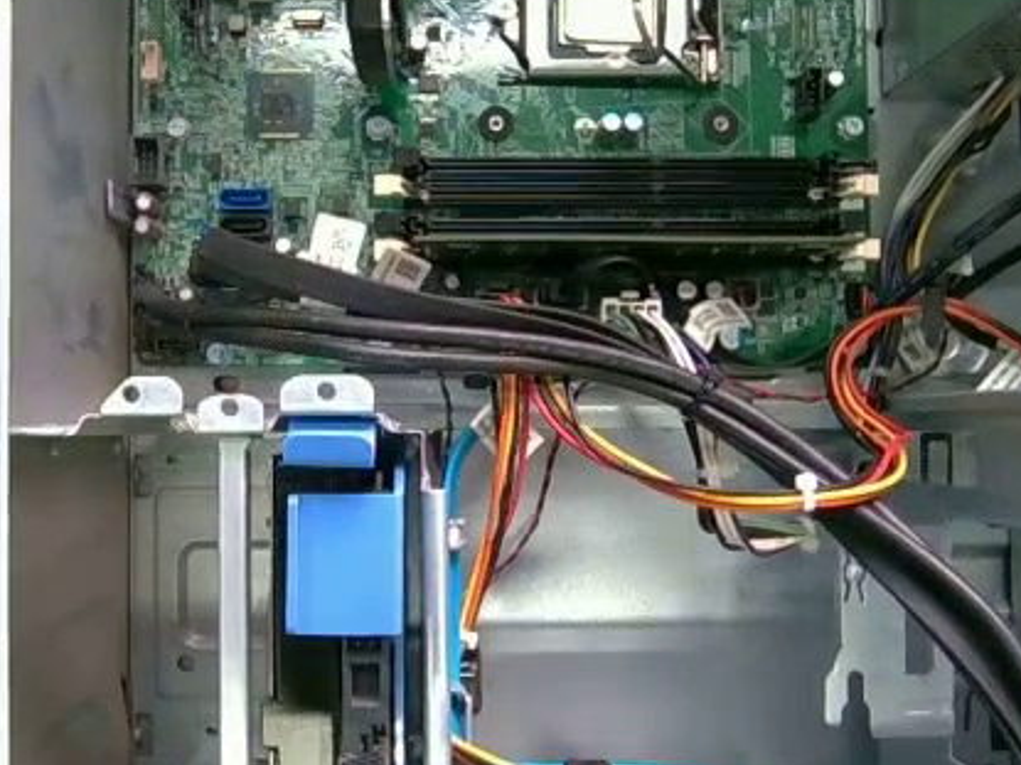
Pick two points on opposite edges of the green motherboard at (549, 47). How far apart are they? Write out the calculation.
Real size: about 24.5 cm
Edge pixels: (134, 47), (867, 47)
Size in pixels = 867 - 134 = 733 px
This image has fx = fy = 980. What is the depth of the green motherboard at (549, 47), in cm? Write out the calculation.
Depth = focal length * real size / size in pixels = 980 * 24.5 / 733 = 32.8 cm
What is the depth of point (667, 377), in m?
0.26
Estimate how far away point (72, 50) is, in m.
0.27
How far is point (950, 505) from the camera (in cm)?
27.7
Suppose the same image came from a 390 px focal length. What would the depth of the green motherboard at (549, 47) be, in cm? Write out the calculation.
Depth = focal length * real size / size in pixels = 390 * 24.5 / 733 = 13.0 cm
